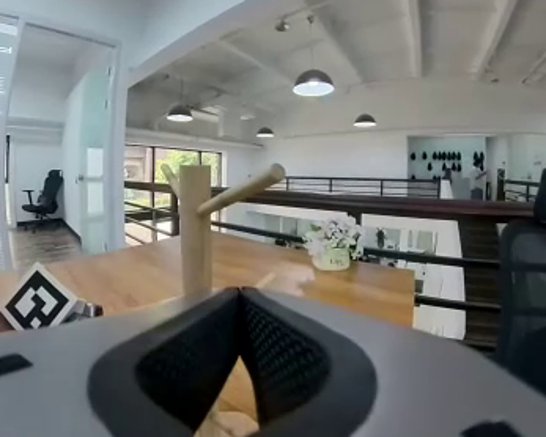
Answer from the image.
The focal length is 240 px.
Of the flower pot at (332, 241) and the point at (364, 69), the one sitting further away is the point at (364, 69).
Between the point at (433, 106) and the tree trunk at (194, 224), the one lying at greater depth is the point at (433, 106).
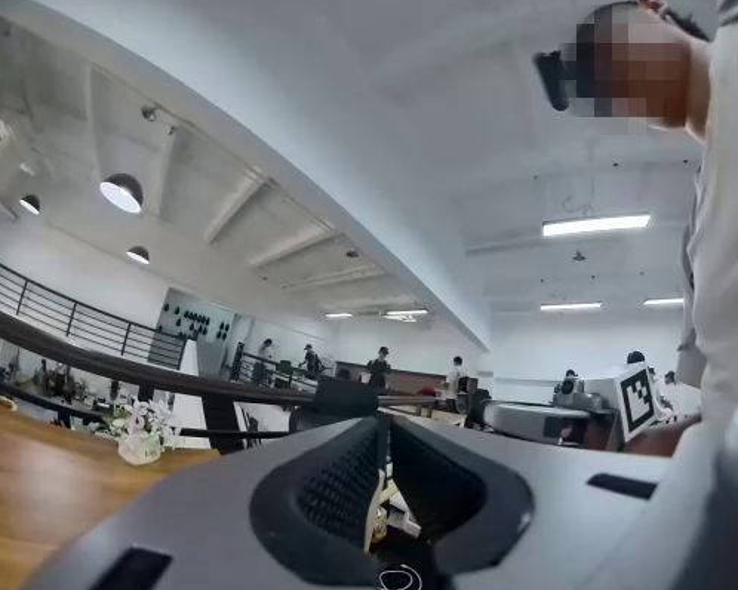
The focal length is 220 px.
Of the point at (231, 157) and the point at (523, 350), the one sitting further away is the point at (523, 350).
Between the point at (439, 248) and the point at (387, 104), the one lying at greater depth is the point at (439, 248).
